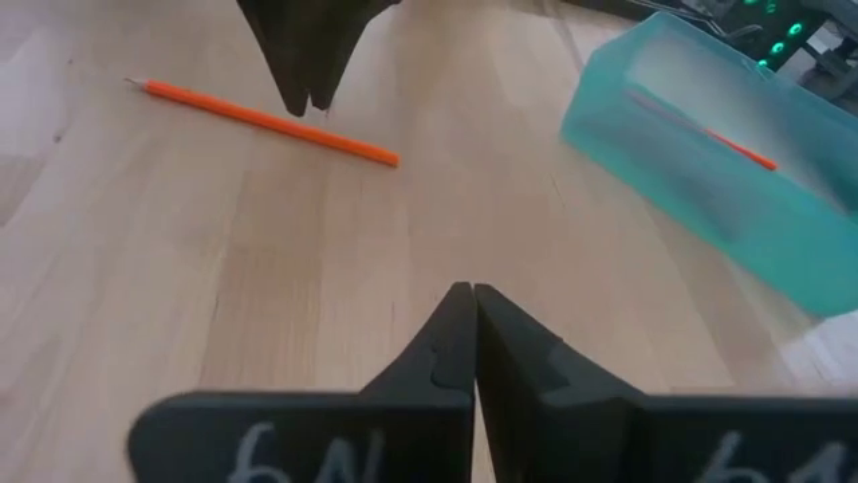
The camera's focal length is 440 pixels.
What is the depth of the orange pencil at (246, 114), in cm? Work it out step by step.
True size ≈ 18.1 cm
Endpoints: (128, 79), (399, 160)
Apparent size = √((399 - 128)² + (160 - 79)²) = 283 px
Distance = focal length · true size / apparent size = 440 · 18.1 / 283 = 28.1 cm
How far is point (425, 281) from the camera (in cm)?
23.9
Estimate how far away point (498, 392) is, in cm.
7.6
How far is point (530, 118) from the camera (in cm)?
37.4
